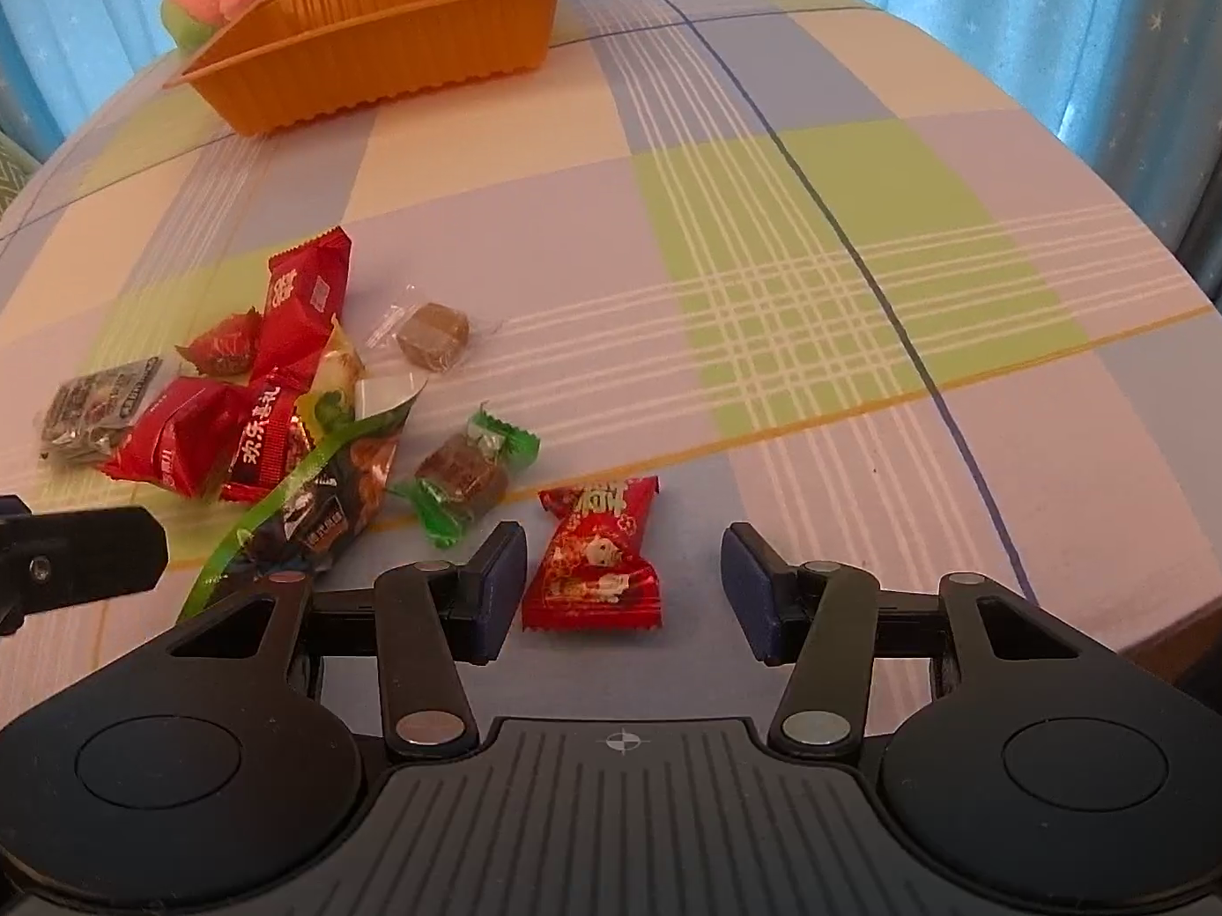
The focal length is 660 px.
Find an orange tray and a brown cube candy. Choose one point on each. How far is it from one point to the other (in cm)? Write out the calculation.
Orange tray: at (459, 11), depth ≈ 33.1 cm
Brown cube candy: at (435, 333), depth ≈ 22.6 cm
Offset in the image plane ≈ 19.9 cm
Depth offset = 33.1 - 22.6 = 10.5 cm
Total distance = √(offset in the image plane² + depth offset²) = √(19.9² + 10.5²) = 22.5 cm
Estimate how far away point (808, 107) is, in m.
0.330
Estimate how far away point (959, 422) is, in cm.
19.1
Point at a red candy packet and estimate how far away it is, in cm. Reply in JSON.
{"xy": [596, 579], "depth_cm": 15.6}
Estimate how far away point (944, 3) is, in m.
0.762
